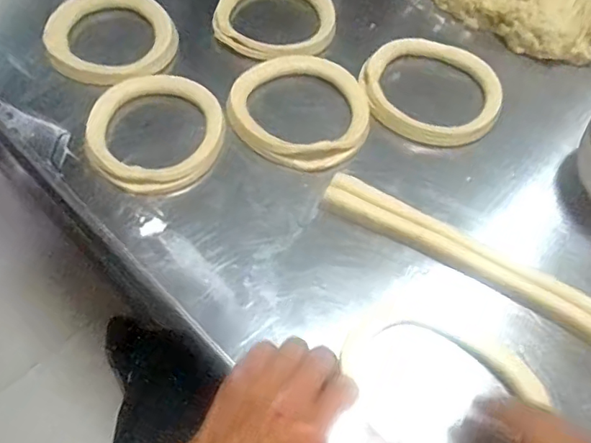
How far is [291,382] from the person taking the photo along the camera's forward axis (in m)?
0.340

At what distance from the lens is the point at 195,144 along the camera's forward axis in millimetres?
523

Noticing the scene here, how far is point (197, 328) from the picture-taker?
43.2cm

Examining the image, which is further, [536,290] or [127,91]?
[127,91]

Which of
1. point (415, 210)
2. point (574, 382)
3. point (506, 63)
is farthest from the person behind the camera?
point (506, 63)

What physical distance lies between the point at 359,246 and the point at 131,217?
8.16 inches

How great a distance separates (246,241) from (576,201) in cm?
32.8

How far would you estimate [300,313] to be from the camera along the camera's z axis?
44.5cm

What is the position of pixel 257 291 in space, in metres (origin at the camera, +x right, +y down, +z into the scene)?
(-0.032, 0.059, 0.452)

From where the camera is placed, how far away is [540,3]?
2.003 feet

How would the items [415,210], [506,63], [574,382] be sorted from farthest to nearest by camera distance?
[506,63] > [415,210] > [574,382]

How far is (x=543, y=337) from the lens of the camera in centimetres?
44.0

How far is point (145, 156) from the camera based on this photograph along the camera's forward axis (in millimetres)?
510

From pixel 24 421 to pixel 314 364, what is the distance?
3.639ft

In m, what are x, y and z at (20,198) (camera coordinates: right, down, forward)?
(-0.827, -0.070, 1.612)

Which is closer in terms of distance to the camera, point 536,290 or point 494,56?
point 536,290

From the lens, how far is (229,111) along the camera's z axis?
53.9 cm

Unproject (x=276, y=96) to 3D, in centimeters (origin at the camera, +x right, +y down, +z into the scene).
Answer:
(-2.0, -13.1, 56.2)

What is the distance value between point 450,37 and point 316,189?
0.300 m

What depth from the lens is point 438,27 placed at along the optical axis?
66.0 cm

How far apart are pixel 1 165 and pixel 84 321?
0.606 metres

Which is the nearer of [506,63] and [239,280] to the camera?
[239,280]

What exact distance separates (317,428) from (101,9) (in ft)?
1.781
